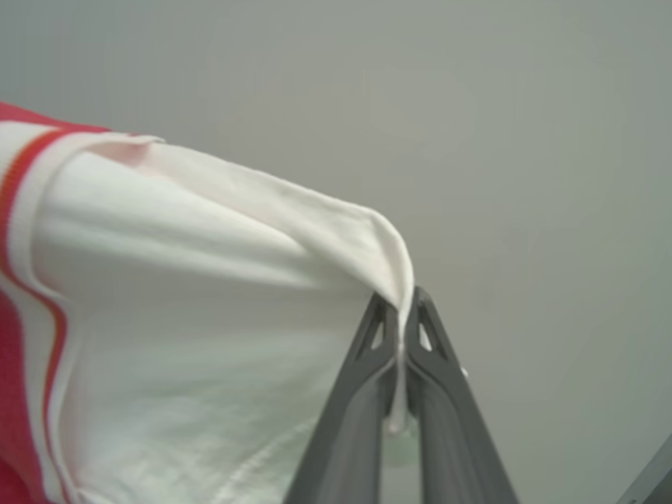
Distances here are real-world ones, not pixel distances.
Between the spot at pixel (453,154) and the spot at pixel (439,123), the distance is 3 cm.
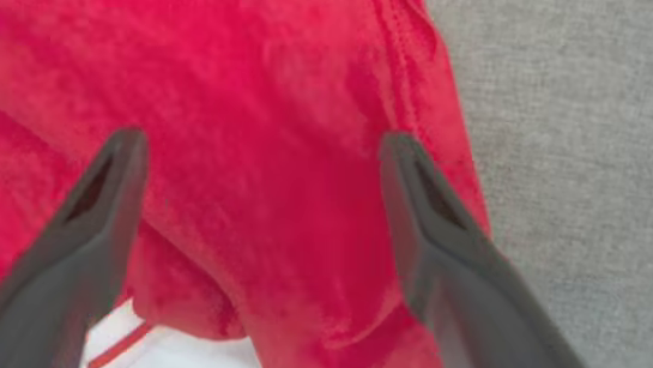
Between the spot at pixel (594,0) and the spot at pixel (13,132), the distance is 18 cm.
